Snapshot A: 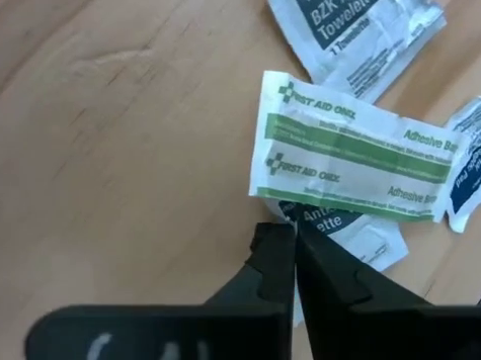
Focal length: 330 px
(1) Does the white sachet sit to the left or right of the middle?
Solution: right
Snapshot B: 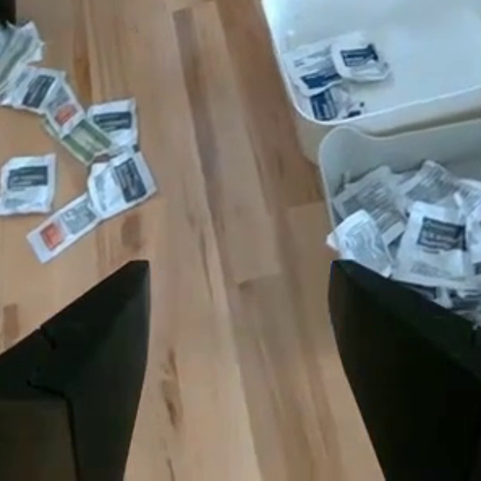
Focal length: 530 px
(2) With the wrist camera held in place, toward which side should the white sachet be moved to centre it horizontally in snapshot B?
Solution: right
